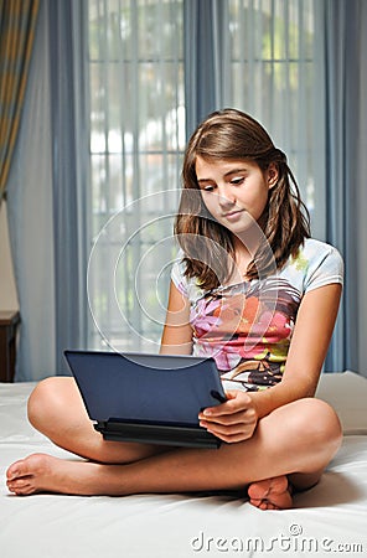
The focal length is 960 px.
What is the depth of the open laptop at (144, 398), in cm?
150.4
